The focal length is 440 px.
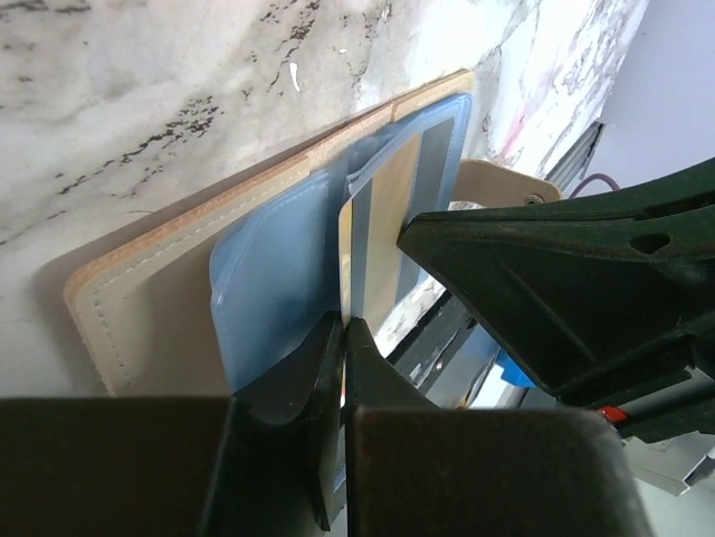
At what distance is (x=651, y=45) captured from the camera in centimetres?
56.1

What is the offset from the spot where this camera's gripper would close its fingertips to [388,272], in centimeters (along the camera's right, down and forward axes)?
(1.7, -1.9, 2.5)

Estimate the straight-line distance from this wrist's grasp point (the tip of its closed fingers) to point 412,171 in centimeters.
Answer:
6.0

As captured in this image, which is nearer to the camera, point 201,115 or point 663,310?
point 201,115

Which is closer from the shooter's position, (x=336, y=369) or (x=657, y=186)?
(x=336, y=369)

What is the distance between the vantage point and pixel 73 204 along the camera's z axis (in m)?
0.07

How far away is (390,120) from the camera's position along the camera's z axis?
5.33 inches

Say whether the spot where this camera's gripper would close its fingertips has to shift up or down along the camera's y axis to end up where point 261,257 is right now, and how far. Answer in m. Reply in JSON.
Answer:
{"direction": "up", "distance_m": 0.022}

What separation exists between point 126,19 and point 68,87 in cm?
1.3

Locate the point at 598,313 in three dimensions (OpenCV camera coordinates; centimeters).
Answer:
(7.8, 1.3, 14.3)

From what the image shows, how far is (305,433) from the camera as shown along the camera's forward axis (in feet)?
0.20

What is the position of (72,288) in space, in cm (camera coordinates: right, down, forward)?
(-4.7, 0.2, 7.1)

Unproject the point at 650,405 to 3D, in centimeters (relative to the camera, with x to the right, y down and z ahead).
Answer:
(9.0, 4.1, 13.5)

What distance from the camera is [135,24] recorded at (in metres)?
0.06

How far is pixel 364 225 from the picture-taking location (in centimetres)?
13.6

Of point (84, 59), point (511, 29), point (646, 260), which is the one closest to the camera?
point (84, 59)

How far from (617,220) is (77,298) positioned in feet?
0.47

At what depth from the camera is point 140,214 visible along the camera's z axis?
0.260 ft

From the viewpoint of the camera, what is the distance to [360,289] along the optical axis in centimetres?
15.2

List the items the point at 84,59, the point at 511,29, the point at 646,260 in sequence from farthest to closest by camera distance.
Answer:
1. the point at 511,29
2. the point at 646,260
3. the point at 84,59

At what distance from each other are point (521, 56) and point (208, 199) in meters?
0.19

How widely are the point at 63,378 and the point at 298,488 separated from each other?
52 mm

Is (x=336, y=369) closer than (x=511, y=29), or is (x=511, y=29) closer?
(x=336, y=369)

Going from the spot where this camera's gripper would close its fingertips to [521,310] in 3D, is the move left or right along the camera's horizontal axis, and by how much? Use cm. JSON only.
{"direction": "right", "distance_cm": 6.4}

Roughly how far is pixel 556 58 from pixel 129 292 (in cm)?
29.8

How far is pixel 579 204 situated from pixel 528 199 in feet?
0.14

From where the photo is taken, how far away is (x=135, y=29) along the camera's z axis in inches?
2.55
